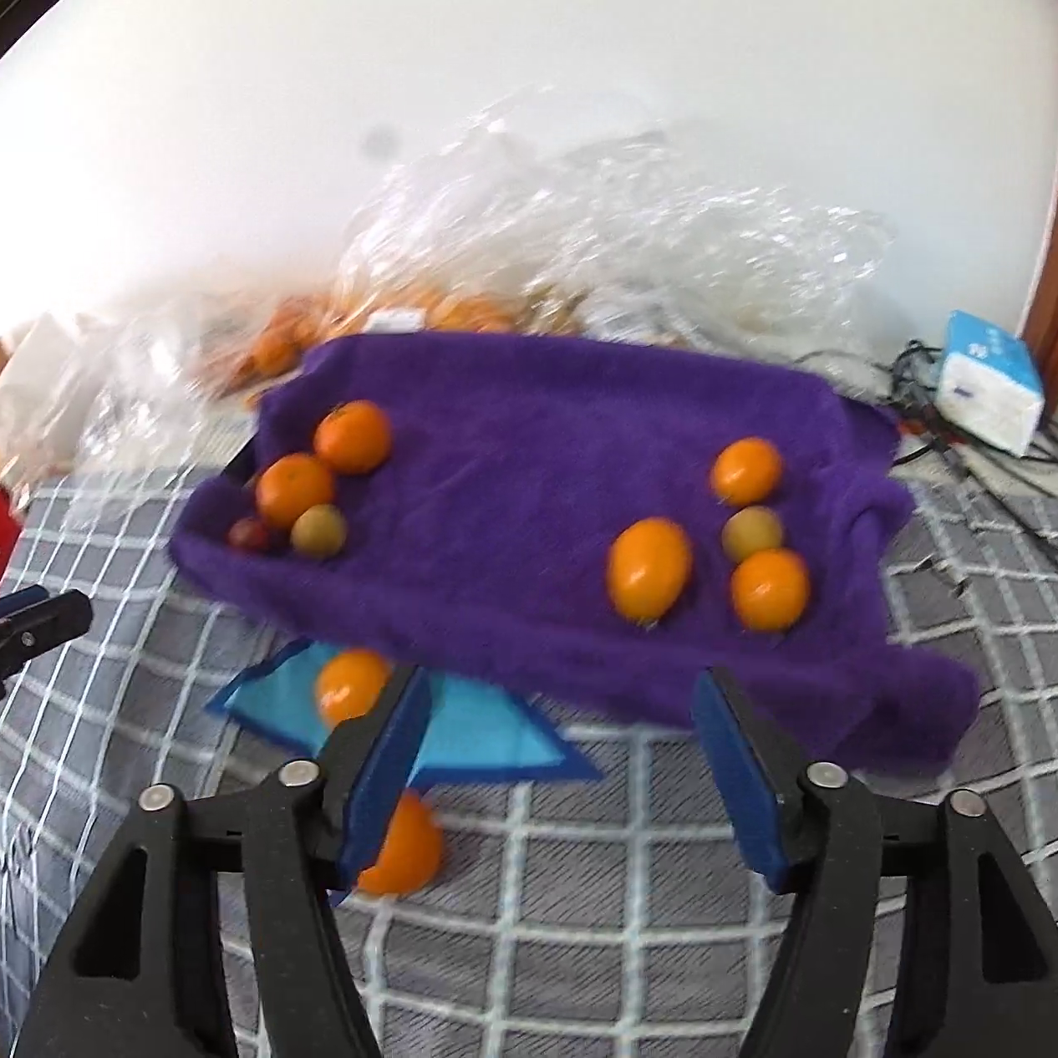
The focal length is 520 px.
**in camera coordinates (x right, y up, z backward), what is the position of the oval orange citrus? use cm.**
[3.3, -1.2, -19.6]

